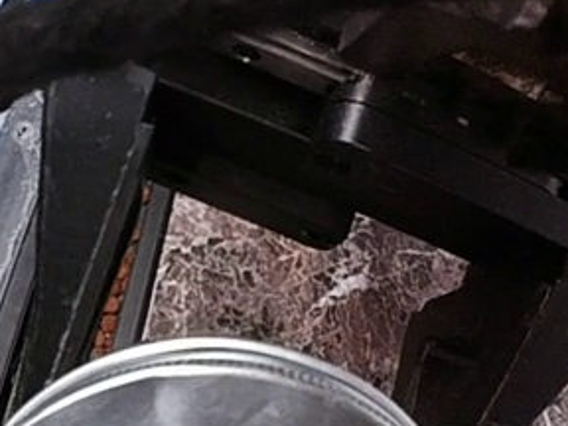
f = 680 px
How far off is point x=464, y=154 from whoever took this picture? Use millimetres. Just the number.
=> 123
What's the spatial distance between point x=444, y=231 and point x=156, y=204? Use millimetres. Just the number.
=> 181
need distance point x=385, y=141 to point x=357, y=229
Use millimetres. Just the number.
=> 190
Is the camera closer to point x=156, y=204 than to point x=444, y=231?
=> No
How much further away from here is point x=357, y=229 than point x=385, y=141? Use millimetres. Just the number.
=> 188
